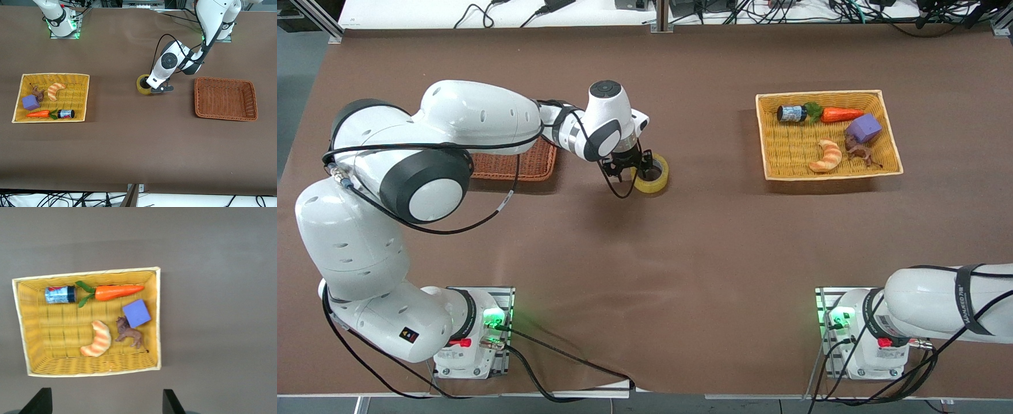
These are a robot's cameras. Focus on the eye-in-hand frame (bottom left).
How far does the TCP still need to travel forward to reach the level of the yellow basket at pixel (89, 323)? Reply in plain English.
Moving straight along its axis, the tool tip reaches the level of the yellow basket at pixel (89, 323) after 42.2 cm.

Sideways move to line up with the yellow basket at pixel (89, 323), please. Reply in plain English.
The horizontal offset in the image from the tool tip to the yellow basket at pixel (89, 323) is 8.5 cm to the left.

